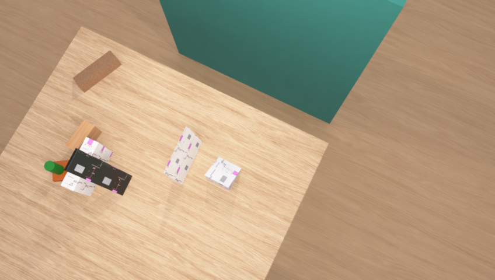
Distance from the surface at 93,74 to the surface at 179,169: 13.8 inches
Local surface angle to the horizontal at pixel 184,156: 78 deg
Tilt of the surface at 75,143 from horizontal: 0 deg
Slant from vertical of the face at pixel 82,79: 53 deg
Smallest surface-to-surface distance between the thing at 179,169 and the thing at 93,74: 11.2 inches
